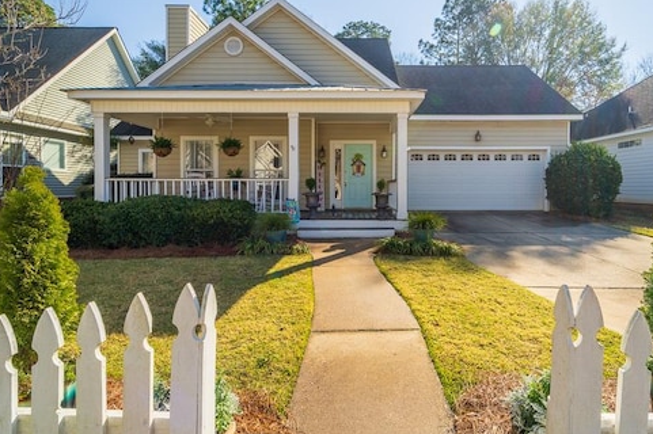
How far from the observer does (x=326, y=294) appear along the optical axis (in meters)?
5.16

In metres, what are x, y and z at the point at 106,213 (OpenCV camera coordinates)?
(-4.42, -0.09, 8.57)

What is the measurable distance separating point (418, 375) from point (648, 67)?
3907 cm

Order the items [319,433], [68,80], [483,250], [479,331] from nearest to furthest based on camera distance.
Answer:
[319,433]
[479,331]
[483,250]
[68,80]

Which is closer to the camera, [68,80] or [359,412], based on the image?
[359,412]

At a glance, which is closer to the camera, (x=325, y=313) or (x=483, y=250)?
(x=325, y=313)

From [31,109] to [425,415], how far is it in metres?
17.7

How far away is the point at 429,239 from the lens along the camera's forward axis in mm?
7880

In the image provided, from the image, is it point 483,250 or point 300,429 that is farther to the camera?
point 483,250

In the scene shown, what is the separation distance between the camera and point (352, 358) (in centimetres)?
333

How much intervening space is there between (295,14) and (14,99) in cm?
991

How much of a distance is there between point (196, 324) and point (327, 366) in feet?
6.15

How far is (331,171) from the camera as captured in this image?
13.1 m

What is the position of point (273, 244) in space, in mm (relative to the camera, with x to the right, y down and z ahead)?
(-1007, 523, 8025)

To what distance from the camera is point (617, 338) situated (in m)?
3.58

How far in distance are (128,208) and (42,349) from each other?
299 inches

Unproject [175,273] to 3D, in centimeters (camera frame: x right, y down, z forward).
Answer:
(-227, 84, 643)

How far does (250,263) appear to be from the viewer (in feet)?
23.0

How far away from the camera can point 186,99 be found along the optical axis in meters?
9.44

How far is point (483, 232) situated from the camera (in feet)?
33.2

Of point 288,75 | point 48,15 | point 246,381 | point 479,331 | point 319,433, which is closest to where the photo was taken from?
point 319,433

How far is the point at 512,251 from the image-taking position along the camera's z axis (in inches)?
310

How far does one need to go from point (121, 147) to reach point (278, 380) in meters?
18.9
